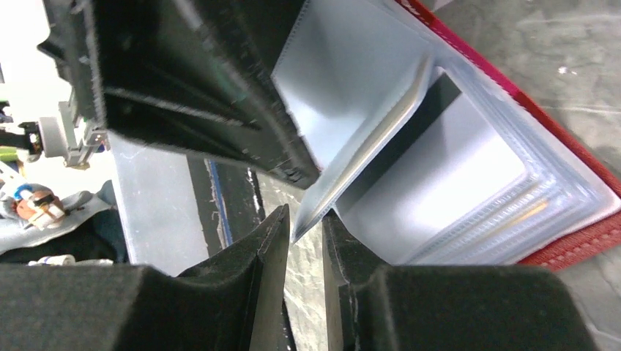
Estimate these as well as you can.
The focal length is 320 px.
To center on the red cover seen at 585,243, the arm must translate right.
